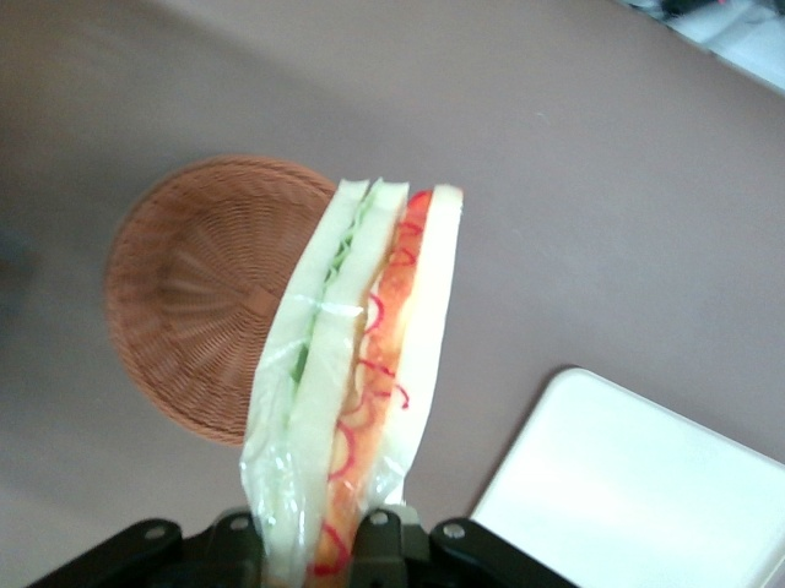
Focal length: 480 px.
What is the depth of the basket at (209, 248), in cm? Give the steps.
Physical size ~ 26.5 cm
Edge pixels: (155, 403), (245, 157)
Size in the image = sqrt((245 - 155)**2 + (403 - 157)**2) = 262 px
Depth = focal length * physical size / size in the image = 480 * 26.5 / 262 = 48.5 cm
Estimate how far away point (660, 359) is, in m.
0.538
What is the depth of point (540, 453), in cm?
55.2
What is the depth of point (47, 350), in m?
0.522
